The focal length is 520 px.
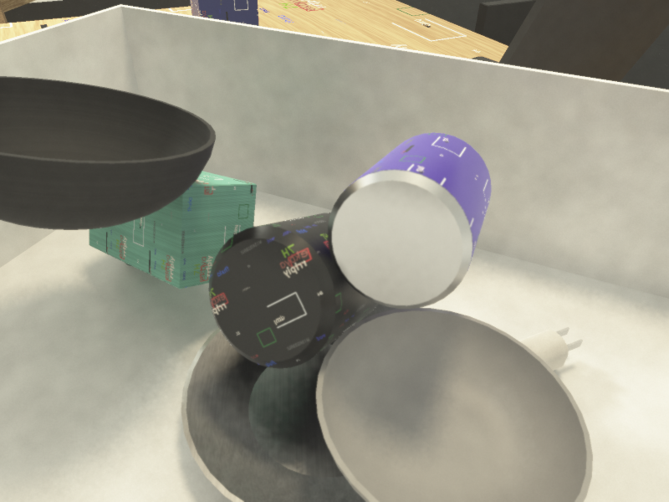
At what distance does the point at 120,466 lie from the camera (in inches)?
12.16

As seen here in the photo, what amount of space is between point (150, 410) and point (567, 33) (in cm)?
50.2

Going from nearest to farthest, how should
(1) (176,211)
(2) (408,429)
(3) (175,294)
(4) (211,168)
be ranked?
(2) (408,429)
(1) (176,211)
(3) (175,294)
(4) (211,168)

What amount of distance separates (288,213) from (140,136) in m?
0.18

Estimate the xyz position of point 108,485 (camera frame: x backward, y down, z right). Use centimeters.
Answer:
(-30.0, 13.5, -13.0)

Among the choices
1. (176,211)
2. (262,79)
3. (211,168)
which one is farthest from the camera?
(211,168)

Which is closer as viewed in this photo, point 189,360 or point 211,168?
point 189,360

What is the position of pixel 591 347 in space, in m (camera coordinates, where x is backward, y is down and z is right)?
(-0.393, 0.073, 0.194)

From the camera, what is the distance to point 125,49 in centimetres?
51.1

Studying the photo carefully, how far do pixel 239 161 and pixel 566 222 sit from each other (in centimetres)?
32.0

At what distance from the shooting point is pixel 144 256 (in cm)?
37.2

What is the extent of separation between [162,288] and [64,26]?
238mm

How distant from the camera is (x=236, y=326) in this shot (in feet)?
0.95

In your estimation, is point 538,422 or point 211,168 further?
point 211,168

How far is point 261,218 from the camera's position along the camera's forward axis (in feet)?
1.69

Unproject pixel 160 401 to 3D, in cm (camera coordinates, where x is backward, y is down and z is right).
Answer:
(-34.5, 10.0, -11.5)

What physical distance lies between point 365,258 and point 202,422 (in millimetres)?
144

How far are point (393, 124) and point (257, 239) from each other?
0.22 metres

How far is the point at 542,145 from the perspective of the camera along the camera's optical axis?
0.41 metres

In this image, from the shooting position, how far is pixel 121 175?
0.24 m

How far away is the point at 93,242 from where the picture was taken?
419 mm

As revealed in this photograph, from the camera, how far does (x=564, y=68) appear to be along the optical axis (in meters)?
0.58

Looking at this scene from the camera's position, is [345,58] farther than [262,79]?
No
